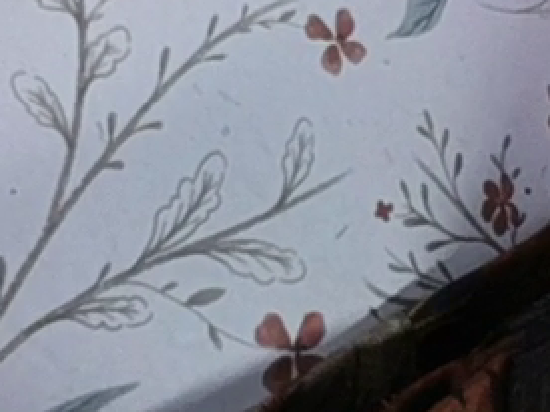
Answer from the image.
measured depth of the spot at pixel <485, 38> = 14 cm
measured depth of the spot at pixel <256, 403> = 10 cm
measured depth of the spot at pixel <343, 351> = 11 cm
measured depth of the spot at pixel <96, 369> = 9 cm
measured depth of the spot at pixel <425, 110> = 13 cm
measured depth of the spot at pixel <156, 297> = 10 cm
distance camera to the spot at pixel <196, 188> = 10 cm
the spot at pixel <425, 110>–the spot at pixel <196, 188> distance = 5 cm
